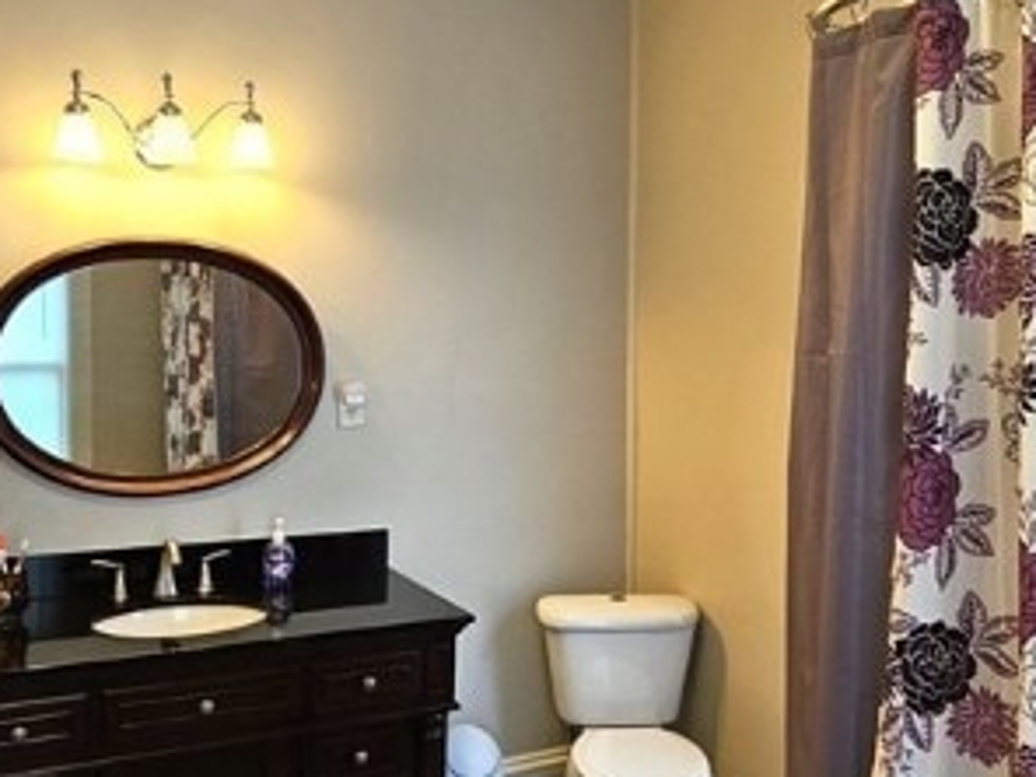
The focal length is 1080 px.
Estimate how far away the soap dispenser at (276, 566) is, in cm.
270.1
